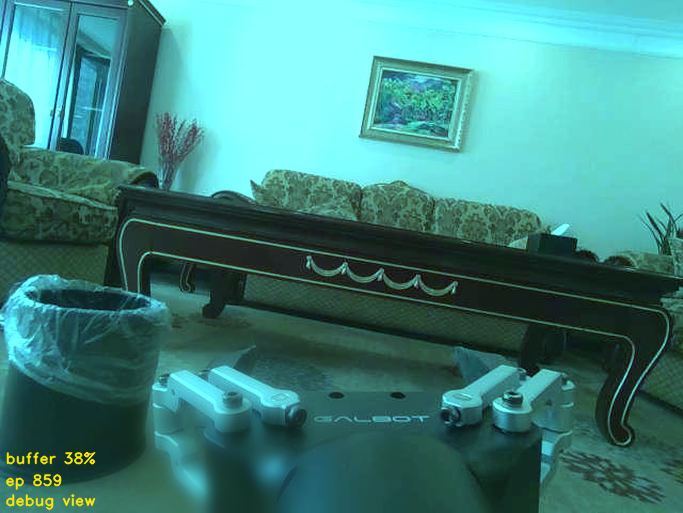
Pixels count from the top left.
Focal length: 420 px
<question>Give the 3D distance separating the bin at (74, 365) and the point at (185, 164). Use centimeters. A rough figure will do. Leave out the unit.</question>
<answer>314</answer>
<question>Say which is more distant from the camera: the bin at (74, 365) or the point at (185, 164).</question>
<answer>point at (185, 164)</answer>
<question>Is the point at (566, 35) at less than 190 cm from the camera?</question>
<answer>No.</answer>
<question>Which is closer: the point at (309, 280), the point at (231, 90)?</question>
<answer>point at (309, 280)</answer>
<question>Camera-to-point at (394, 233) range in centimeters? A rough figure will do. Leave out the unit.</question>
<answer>120</answer>
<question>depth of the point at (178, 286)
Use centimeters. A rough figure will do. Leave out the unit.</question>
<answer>280</answer>
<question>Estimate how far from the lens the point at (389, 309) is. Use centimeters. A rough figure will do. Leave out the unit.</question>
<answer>237</answer>
